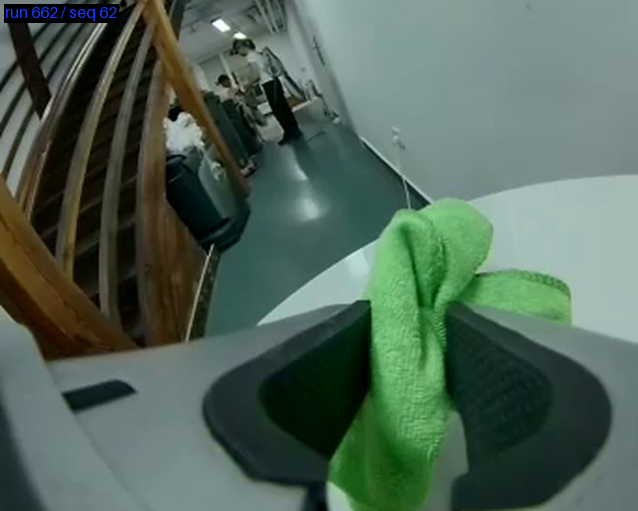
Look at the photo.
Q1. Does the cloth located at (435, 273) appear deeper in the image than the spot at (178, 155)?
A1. No

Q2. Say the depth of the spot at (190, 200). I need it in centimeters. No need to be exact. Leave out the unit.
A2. 187

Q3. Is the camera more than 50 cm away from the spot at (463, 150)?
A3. Yes

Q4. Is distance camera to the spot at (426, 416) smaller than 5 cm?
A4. No

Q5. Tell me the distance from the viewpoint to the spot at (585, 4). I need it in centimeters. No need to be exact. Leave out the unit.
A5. 14

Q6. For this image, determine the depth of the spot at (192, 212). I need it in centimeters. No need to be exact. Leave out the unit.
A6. 191

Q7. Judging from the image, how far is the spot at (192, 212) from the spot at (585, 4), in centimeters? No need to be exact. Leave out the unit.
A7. 211

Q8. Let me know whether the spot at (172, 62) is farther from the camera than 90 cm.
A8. Yes

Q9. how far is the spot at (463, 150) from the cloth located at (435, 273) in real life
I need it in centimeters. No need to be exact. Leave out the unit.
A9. 77

